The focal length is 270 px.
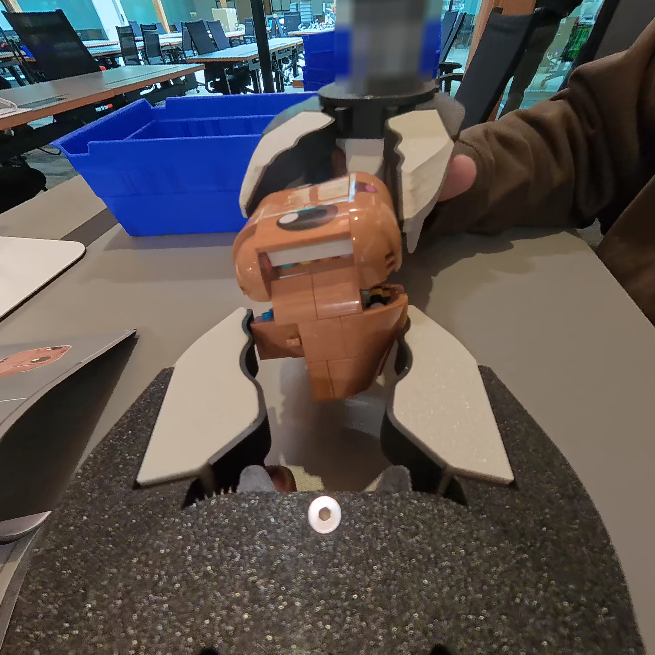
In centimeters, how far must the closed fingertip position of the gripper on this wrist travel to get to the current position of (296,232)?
6.0

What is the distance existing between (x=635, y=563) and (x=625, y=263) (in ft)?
0.836

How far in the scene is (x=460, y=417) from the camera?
72mm

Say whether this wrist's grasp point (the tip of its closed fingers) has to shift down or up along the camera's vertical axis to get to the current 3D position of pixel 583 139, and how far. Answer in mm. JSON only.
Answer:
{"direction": "up", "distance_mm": 170}

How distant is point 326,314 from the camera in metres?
0.094

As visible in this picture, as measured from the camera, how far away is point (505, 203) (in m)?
0.274

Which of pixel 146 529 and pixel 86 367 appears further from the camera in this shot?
pixel 86 367

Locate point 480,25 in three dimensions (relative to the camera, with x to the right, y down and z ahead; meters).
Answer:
(0.674, -1.326, 1.207)

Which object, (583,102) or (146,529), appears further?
(583,102)

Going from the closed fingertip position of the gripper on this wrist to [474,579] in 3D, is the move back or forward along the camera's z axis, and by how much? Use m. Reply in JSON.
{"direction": "back", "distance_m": 0.102}

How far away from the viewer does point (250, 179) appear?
123mm

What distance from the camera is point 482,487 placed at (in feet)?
0.190

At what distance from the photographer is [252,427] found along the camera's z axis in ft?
0.229

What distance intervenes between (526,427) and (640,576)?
0.458 ft

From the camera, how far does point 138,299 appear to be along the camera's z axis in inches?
10.33

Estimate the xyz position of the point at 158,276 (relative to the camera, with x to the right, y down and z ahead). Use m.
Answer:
(-0.175, -0.053, 0.285)

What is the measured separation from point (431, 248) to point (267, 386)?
231 millimetres

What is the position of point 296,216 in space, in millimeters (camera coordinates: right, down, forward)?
(-11, -38, 94)

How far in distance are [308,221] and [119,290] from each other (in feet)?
0.882

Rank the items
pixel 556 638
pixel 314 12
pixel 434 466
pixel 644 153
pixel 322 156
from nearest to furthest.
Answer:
pixel 556 638 < pixel 434 466 < pixel 322 156 < pixel 644 153 < pixel 314 12

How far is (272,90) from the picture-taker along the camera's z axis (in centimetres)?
126.3

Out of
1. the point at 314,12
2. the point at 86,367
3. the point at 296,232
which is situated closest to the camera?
the point at 296,232

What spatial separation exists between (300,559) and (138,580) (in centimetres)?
2.5

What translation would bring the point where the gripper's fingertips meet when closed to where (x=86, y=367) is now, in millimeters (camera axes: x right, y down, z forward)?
(-185, 40, 68)

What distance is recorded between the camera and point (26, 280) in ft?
0.918

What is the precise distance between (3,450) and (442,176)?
29.1 centimetres

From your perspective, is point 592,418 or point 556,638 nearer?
point 556,638
